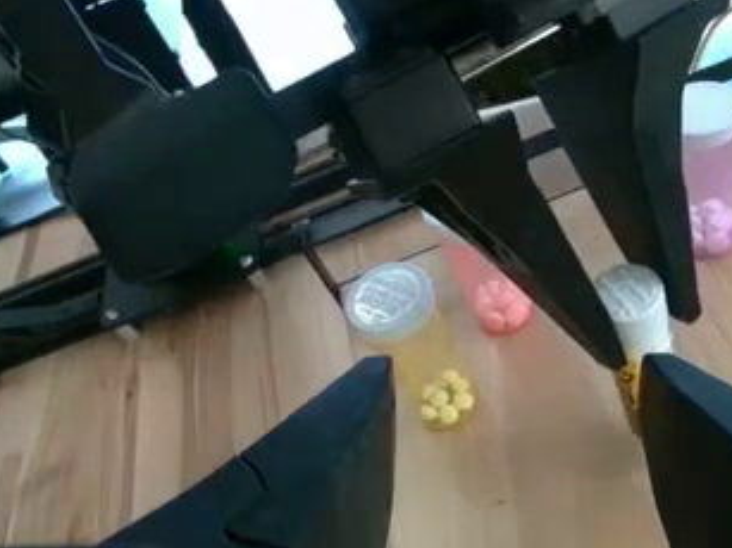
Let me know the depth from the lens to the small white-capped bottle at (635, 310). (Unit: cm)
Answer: The camera is 18.4 cm from the small white-capped bottle at (635, 310).
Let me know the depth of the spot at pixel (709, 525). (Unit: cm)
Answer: The camera is 8.1 cm from the spot at pixel (709, 525).
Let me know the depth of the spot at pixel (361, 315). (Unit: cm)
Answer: The camera is 23.1 cm from the spot at pixel (361, 315).
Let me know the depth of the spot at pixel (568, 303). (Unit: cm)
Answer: The camera is 18.6 cm from the spot at pixel (568, 303).
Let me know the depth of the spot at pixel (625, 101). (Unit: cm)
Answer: The camera is 19.7 cm from the spot at pixel (625, 101).
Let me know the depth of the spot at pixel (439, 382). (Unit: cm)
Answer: The camera is 26.8 cm from the spot at pixel (439, 382).
